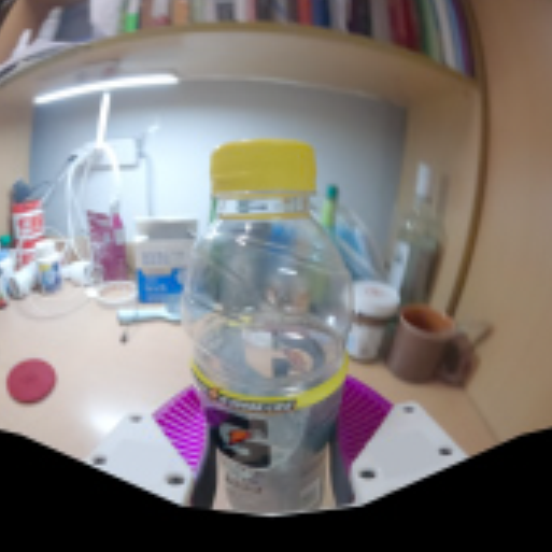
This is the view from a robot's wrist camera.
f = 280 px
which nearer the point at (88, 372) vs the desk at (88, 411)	The desk at (88, 411)
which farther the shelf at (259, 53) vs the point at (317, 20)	The shelf at (259, 53)
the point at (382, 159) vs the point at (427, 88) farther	The point at (382, 159)
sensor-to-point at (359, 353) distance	42.2 centimetres
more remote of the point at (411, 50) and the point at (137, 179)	The point at (137, 179)
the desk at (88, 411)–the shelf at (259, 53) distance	55.3 centimetres
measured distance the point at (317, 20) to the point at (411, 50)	14.4 centimetres
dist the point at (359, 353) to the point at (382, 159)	53.3 centimetres
